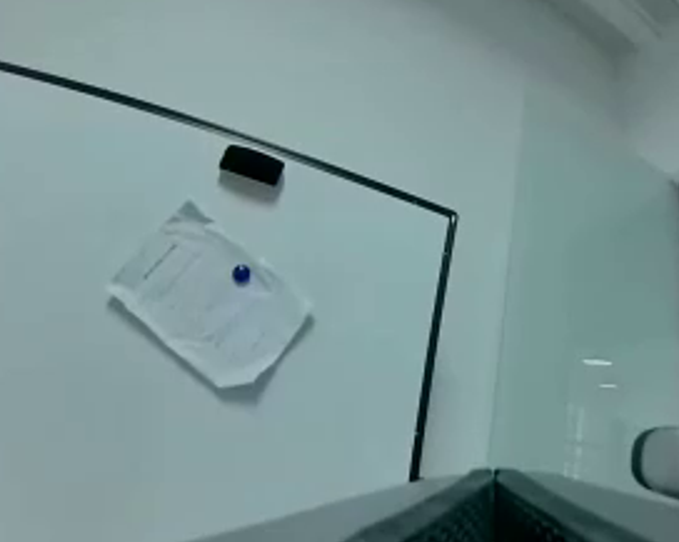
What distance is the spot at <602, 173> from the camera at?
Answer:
109.1 cm
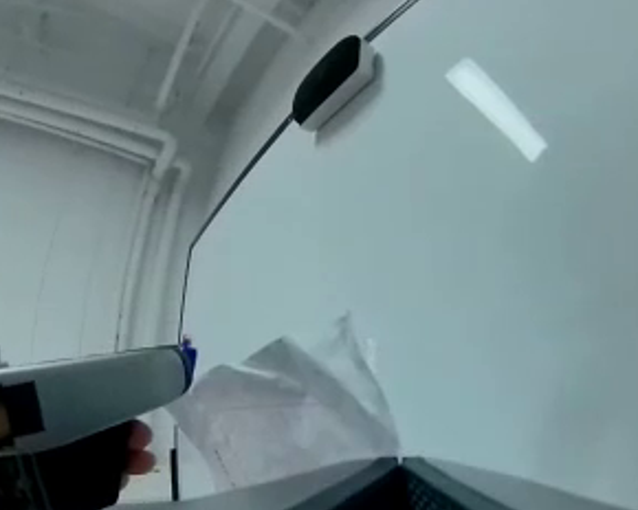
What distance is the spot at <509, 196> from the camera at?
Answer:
15.6 cm
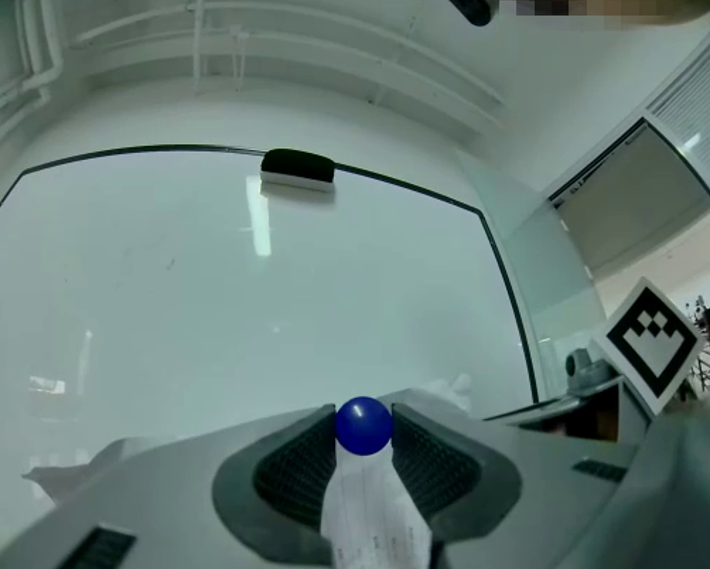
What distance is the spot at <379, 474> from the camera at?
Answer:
16.9 cm
